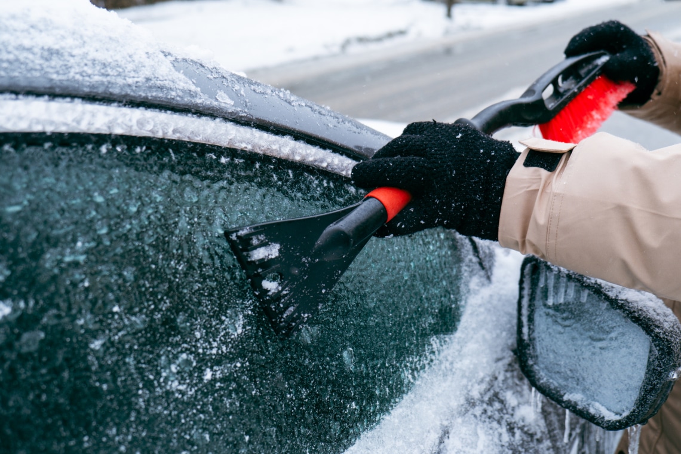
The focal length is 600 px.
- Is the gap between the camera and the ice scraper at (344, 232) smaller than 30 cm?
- No
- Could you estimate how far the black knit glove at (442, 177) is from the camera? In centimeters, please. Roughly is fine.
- Around 72 cm
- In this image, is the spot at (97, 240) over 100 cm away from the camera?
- No
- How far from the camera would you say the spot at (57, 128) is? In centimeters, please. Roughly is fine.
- Around 49 cm
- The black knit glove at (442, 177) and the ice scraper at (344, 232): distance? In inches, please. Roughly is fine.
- Around 9 in
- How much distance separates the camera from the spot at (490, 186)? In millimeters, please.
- Around 775 mm
